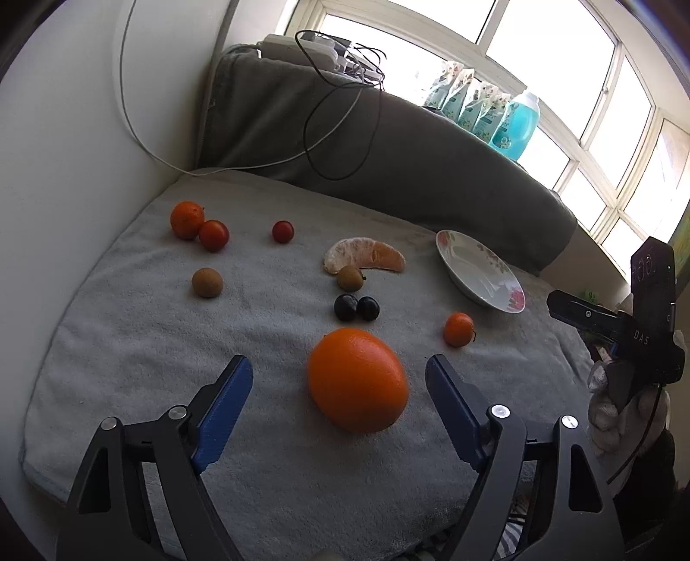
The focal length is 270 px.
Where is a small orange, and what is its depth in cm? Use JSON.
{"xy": [358, 382], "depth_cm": 14.7}
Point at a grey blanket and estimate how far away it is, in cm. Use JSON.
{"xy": [293, 486], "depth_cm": 12.9}
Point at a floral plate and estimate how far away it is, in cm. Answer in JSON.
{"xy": [478, 271], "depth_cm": 40.7}
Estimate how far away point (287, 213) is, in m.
0.338
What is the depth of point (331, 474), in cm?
14.2
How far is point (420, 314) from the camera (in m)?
0.289
